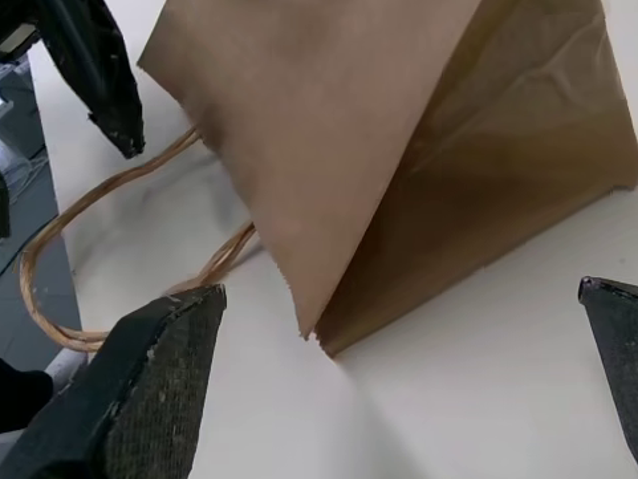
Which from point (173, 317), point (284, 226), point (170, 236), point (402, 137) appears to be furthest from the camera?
point (170, 236)

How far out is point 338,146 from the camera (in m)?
0.139

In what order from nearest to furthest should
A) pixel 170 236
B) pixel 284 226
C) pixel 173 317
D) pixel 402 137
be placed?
pixel 173 317 < pixel 402 137 < pixel 284 226 < pixel 170 236

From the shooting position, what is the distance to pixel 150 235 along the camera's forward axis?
233mm

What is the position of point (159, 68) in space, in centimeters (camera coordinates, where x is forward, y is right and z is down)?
(25.3, -7.5, -8.1)

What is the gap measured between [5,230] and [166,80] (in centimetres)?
9.6

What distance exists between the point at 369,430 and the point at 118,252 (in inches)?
5.65

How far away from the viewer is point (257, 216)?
183 mm

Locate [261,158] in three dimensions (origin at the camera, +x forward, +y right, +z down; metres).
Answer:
(0.179, -0.019, -0.027)

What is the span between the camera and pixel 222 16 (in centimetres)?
19.7

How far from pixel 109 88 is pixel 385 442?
0.136 m

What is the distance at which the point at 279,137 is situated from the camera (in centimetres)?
16.8

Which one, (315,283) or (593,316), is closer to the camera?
(593,316)

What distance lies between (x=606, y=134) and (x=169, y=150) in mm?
193

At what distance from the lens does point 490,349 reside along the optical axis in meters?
0.145

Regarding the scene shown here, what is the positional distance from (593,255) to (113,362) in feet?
0.444

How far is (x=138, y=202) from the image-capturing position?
0.250m

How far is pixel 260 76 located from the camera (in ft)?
0.581

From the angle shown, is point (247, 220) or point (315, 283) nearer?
point (315, 283)

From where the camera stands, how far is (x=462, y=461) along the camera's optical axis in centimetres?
13.1

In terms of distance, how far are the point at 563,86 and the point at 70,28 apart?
0.145 meters

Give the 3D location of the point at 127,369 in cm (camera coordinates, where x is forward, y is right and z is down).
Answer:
(6.6, -2.4, 1.6)

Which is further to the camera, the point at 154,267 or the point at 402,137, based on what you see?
the point at 154,267
